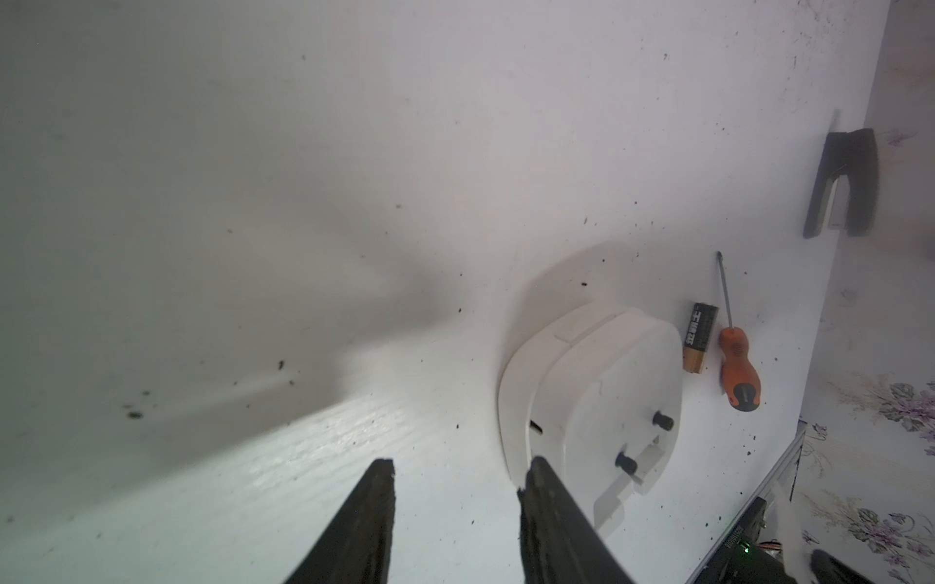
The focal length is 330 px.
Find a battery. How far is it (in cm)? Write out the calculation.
Pixel: (702, 313)
Endpoints: (688, 371), (707, 304)
Size in pixels = sqrt((707 - 688)^2 + (371 - 304)^2) = 70 px
Actual size: about 4.9 cm
Distance = focal length * actual size / size in pixels = 330 * 4.9 / 70 = 23.1 cm
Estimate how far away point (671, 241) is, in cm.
21.0
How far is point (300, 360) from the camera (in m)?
0.101
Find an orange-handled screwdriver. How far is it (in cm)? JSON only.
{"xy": [738, 374], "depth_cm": 28.8}
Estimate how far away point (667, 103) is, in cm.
18.2
